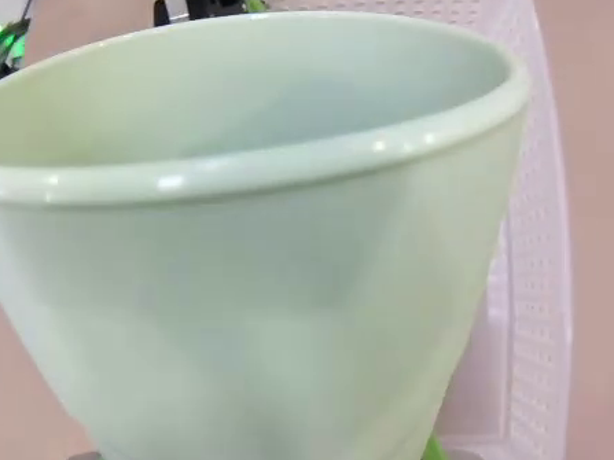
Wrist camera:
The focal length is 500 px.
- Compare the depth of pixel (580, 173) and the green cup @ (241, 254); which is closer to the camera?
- The green cup @ (241, 254)
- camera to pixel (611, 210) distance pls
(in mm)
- Roughly 290 millimeters
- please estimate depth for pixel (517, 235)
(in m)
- Roughly 0.287 meters
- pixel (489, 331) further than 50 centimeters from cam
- No
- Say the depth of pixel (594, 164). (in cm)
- Roughly 29.9 centimeters
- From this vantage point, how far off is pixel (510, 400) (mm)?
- Roughly 276 millimeters
